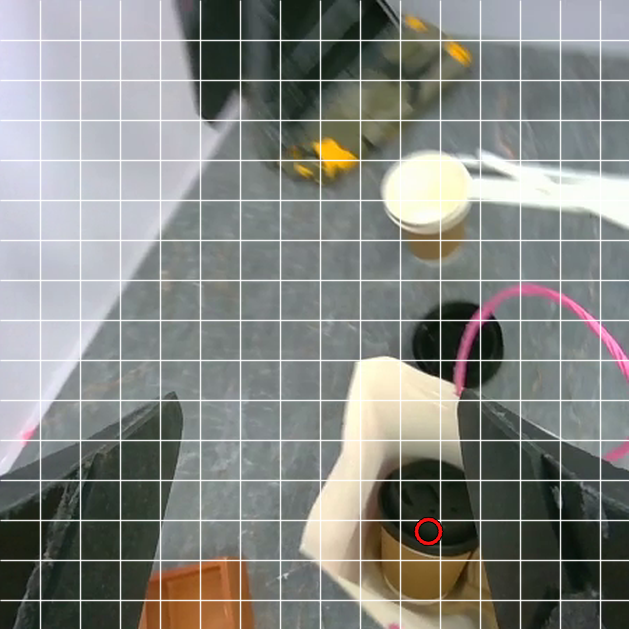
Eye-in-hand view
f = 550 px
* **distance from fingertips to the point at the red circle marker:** 290 mm
